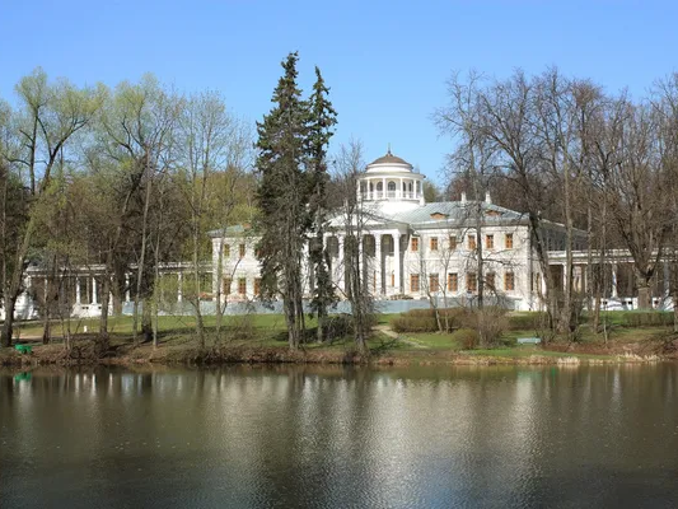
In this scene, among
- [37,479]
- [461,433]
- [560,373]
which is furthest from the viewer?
[560,373]

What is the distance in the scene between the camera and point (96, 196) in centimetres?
4643

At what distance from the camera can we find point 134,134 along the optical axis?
4248cm

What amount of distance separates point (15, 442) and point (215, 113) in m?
23.7

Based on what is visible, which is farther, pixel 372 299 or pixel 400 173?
pixel 400 173

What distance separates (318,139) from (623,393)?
2077 centimetres

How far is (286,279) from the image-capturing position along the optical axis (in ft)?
130

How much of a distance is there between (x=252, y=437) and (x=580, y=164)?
26.9 m

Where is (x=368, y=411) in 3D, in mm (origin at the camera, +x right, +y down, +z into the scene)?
(800, 4293, 24193)

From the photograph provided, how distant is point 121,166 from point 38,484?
2750cm

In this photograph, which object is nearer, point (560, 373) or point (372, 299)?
point (560, 373)

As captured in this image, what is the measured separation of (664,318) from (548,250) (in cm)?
1880

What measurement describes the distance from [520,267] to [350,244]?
22.1 metres

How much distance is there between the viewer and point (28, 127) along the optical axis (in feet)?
137

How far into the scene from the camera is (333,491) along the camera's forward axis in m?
15.6

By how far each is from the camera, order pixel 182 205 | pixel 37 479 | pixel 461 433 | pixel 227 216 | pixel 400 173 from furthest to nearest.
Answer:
pixel 400 173 → pixel 182 205 → pixel 227 216 → pixel 461 433 → pixel 37 479

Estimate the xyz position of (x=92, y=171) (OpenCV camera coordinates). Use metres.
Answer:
(-12.61, -4.26, 45.50)

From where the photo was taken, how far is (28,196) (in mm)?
46304

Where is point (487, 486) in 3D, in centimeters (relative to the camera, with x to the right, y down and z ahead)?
(264, 412, 1566)

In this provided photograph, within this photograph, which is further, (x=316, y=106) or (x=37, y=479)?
(x=316, y=106)

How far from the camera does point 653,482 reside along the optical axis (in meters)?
15.8

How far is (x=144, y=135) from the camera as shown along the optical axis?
42.5 meters

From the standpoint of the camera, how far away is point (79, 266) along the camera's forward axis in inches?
1830
